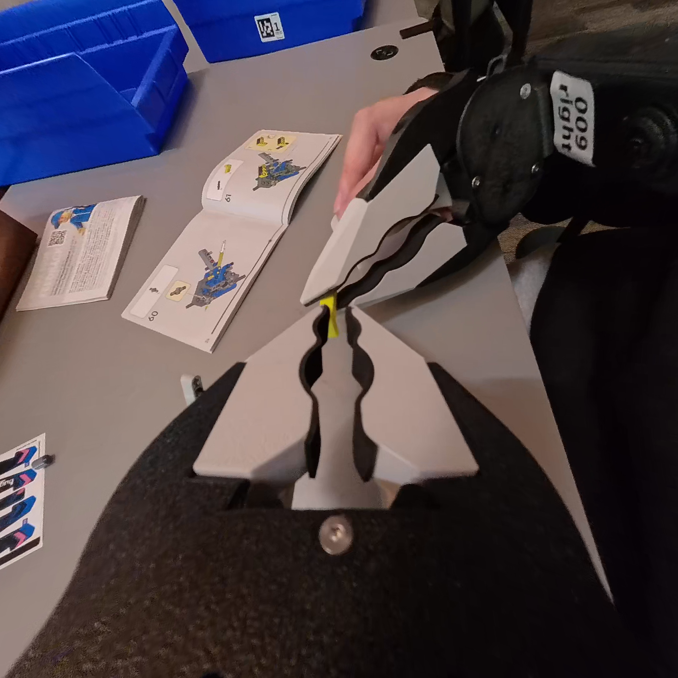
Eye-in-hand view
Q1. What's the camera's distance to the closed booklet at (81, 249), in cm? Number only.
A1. 29.5

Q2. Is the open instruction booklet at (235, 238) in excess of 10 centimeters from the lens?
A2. yep

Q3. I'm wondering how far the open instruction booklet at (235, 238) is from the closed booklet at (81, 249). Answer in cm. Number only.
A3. 17.1

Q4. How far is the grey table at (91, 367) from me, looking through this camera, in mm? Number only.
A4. 237

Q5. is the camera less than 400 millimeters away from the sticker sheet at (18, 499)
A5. yep

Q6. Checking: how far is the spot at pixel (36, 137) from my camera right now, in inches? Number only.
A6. 13.0

